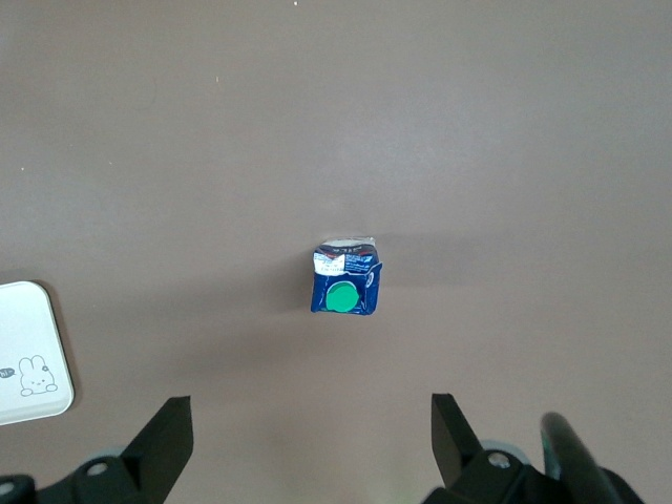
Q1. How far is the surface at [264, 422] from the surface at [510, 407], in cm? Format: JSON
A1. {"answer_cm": 40.2}

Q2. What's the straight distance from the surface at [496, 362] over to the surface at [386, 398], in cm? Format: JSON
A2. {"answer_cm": 18.3}

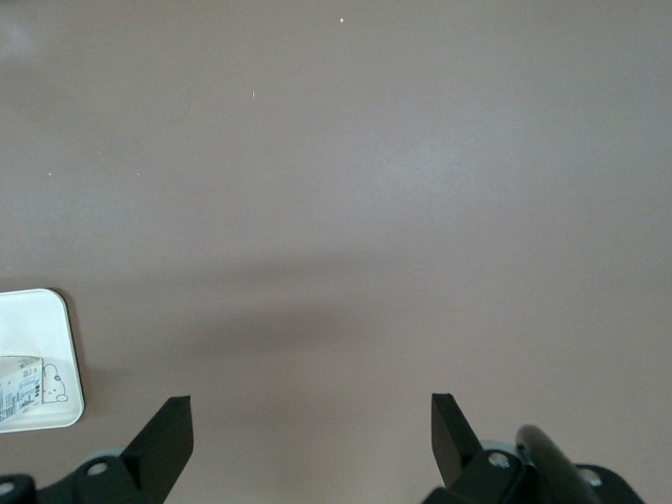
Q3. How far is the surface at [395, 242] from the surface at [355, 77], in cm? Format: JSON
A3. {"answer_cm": 23.5}

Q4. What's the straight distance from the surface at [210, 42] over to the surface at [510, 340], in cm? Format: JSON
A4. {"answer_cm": 60.3}

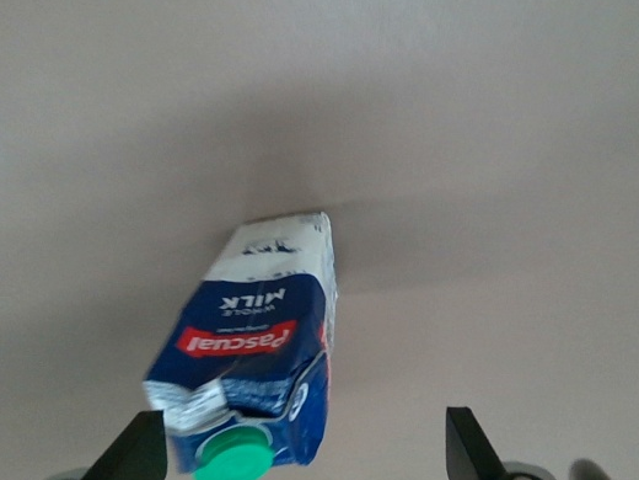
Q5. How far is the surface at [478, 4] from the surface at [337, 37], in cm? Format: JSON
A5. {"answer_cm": 10.0}

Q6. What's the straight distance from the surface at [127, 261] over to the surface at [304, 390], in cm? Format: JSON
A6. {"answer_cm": 23.6}

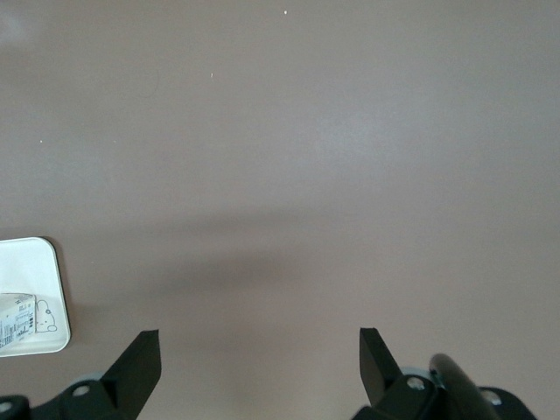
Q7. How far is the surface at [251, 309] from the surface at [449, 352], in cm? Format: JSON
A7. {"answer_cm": 36.5}

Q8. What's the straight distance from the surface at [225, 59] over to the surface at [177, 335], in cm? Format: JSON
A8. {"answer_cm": 49.8}

